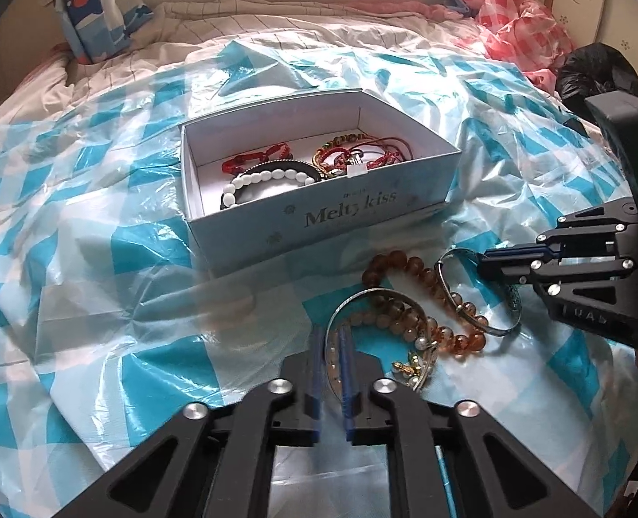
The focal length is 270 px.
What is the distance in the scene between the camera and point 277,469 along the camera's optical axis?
0.095 m

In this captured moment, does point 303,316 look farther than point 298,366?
Yes

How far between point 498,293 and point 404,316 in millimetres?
78

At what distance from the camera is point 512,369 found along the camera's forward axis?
0.404 ft

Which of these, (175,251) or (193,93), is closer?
(175,251)

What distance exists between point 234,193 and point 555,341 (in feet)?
0.810

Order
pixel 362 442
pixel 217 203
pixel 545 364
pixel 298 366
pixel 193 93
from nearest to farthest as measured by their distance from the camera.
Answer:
pixel 362 442 → pixel 298 366 → pixel 545 364 → pixel 217 203 → pixel 193 93

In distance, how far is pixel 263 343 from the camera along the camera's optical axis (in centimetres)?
13.5

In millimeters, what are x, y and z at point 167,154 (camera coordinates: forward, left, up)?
(232, 153, 106)

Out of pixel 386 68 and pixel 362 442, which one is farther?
pixel 386 68

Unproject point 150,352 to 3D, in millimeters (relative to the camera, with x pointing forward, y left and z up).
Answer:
(124, 94, -51)

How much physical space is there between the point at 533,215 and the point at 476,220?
0.056 metres

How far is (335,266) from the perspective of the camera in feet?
0.536

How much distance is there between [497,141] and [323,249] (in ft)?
0.803

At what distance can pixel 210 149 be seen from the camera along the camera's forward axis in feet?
0.723

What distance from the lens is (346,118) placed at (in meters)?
0.254

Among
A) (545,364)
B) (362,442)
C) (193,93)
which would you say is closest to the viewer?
(362,442)

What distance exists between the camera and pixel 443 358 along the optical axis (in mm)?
135

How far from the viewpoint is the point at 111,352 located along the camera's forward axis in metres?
0.119

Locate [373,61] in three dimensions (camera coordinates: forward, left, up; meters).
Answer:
(0.401, -0.097, 0.365)

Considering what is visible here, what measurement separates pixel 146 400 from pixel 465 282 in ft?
0.676

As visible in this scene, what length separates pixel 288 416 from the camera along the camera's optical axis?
0.232 ft
